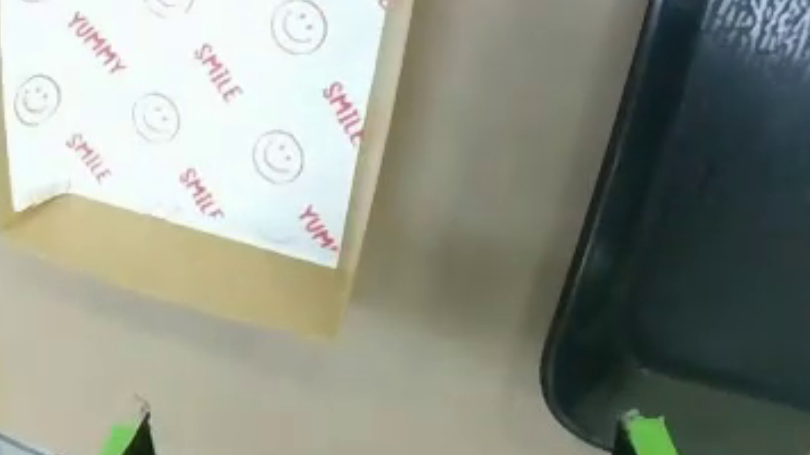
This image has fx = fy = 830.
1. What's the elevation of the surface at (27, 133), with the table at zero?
20 mm.
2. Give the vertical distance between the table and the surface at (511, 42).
0 mm.
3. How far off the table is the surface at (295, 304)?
17 mm.
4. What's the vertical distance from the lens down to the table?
247 mm.
